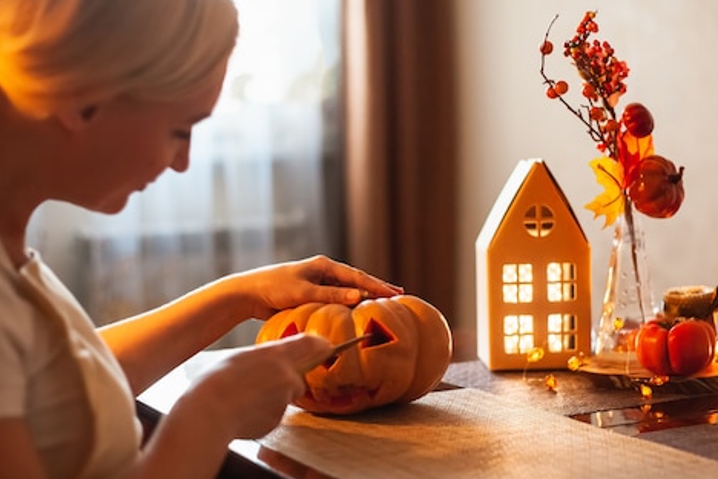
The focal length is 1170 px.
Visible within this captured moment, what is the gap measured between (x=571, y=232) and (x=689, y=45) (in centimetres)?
131

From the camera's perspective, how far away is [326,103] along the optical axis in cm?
346

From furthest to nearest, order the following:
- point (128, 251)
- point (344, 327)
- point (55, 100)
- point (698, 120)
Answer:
point (128, 251) > point (698, 120) > point (344, 327) > point (55, 100)

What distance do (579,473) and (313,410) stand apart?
14.3 inches

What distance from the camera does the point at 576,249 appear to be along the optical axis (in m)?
1.56

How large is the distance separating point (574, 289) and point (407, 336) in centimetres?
36

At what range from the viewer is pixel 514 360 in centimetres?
155

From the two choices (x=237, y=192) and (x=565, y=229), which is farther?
(x=237, y=192)

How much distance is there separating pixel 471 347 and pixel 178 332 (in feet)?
1.65

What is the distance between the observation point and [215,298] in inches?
56.8

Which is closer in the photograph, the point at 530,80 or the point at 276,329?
the point at 276,329

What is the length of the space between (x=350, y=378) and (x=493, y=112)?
88.6 inches

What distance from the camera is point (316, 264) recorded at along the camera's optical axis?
1.42m

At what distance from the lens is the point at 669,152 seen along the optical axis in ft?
9.09

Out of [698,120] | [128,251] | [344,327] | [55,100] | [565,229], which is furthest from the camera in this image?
[128,251]

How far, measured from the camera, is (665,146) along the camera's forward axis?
2781 millimetres

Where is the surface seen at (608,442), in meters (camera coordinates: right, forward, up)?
(0.25, 1.15, -0.20)

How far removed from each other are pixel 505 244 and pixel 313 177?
1.92 metres

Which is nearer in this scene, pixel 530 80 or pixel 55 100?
pixel 55 100

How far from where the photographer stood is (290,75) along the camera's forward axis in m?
3.39

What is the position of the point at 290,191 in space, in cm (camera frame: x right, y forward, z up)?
(-20, 344, 14)

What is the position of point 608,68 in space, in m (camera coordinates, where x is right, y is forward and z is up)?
(0.32, 1.53, 0.22)

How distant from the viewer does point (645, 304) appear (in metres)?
1.53
